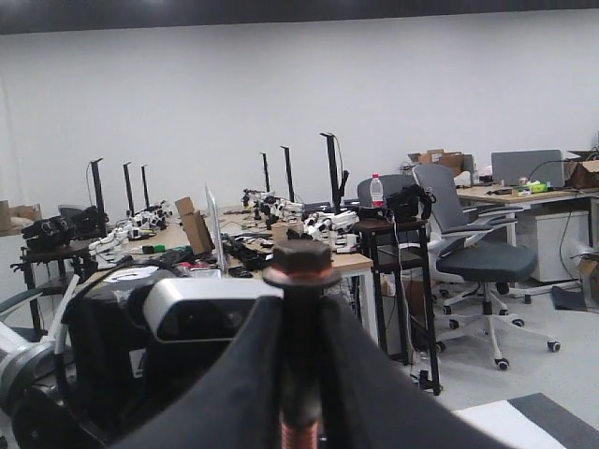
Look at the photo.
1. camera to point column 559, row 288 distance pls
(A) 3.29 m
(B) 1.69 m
A
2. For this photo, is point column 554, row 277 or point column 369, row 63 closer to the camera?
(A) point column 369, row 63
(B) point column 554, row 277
B
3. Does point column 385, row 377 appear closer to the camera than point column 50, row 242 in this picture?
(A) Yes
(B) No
A
